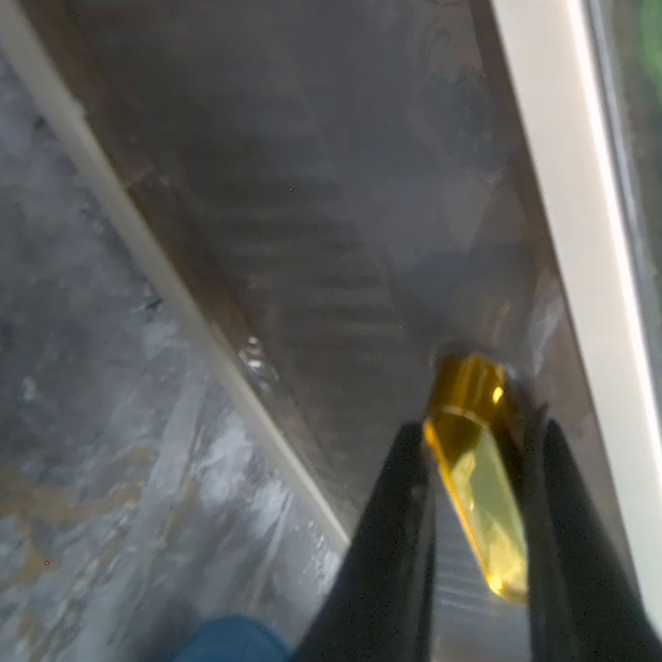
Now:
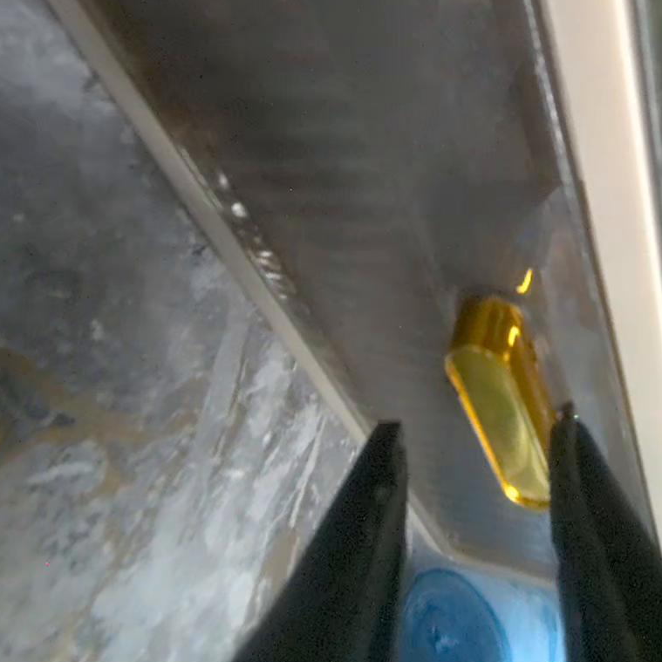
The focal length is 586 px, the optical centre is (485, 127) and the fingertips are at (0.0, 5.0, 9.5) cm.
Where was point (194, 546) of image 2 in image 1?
[129, 646]
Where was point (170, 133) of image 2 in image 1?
[125, 175]
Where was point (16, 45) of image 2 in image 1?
out of view
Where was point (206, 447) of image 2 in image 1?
[150, 528]
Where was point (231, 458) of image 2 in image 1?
[179, 541]
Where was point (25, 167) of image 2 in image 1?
out of view
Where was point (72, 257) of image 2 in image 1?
[7, 307]
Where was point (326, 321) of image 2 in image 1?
[295, 385]
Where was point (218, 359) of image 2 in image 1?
[169, 426]
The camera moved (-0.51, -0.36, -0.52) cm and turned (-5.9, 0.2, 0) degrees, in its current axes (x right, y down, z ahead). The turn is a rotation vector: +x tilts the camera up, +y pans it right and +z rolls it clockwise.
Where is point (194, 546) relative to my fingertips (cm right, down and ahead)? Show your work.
Match in image 1: (129, 646)
Lens distortion: small
Without the rotation = (129, 646) rotated by (5.9, -0.2, 0) degrees = (155, 548)
Shift in x = 155 - 194 = -39 px
Pixels from centre = 155 - 485 = -330 px
Depth = (focal length × move right - pixels from centre × move ahead) / shift = (586 × (-0.51) - (-330) × (-0.52)) / (-39) = (-298.86 - 171.6) / (-39) = -470.46 / (-39) = 12.1 cm
Right of the camera ≈ -6.0 cm
Down from the camera ≈ 8.1 cm
From the fingertips = (right, down, depth) - fingertips = (-6.0, 8.1, 12.1) - (0.0, 5.0, 9.5) = (-6.0, 3.1, 2.6) cm
Would the fingertips close on that exact spot? no
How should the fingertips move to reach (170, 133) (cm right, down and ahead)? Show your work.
Match in image 1: (125, 175)
Lens distortion: small
Without the rotation = (125, 175) rotated by (5.9, -0.2, 0) degrees = (123, 115)
Shift in x = 123 - 170 = -47 px
Pixels from centre = 123 - 485 = -362 px
Depth = (focal length × move right - pixels from centre × move ahead) / shift = (586 × (-0.51) - (-362) × (-0.52)) / (-47) = (-298.86 - 188.24) / (-47) = -487.1 / (-47) = 10.4 cm
Right of the camera = (x - centre x) × depth / focal length = (170 - 485) × 10.4 / 586 = -5.6 cm
Down from the camera = (y - centre y) × depth / focal length = (133 - 127) × 10.4 / 586 = 0.1 cm
From the fingertips = (right, down, depth) - fingertips = (-5.6, 0.1, 10.4) - (0.0, 5.0, 9.5) = (-5.6, -4.9, 0.9) cm
Would the fingertips close on that exact spot? no
